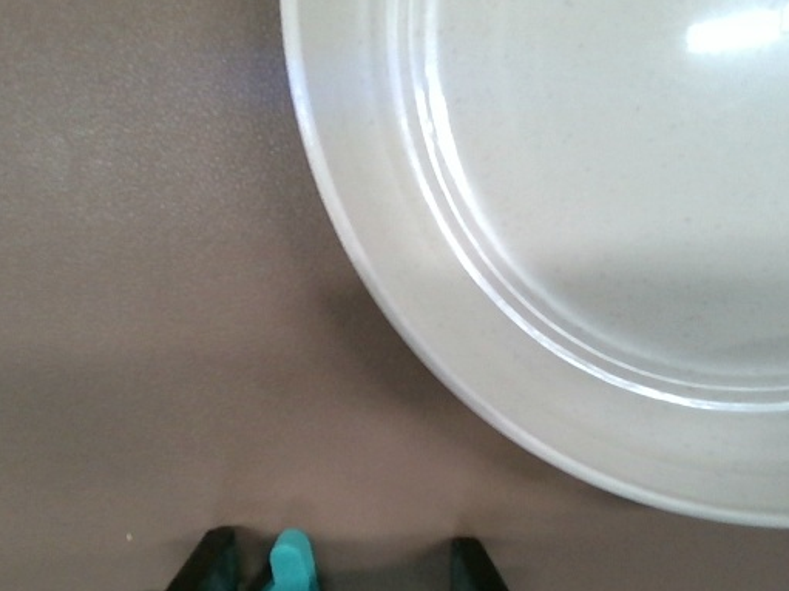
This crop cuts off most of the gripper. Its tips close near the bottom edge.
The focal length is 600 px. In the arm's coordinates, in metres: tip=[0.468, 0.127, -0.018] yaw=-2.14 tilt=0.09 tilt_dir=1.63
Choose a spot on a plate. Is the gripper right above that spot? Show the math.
Plate: at (596, 189)
Where the gripper would land: (347, 563)
Error right in the image ~ 0.058 m
Error up in the image ~ 0.098 m
Image right, in the arm's axes = (cos(yaw), sin(yaw)) = (cos(-2.14), sin(-2.14)) = (-0.539, -0.842)
Image up, in the arm's axes = (-sin(yaw), cos(yaw)) = (0.842, -0.539)
Move = error right * image right + error up * image up = 0.058 * (-0.539, -0.842) + 0.098 * (0.842, -0.539) = (0.051, -0.102) m
Goal = tip + move = (0.468, 0.127) + (0.051, -0.102) = (0.519, 0.025) m
Distance to move = sqrt(0.051**2 + (-0.102)**2) = 0.114 m
Lined up (within 0.02 m)? 0.114 >= 0.02, so no
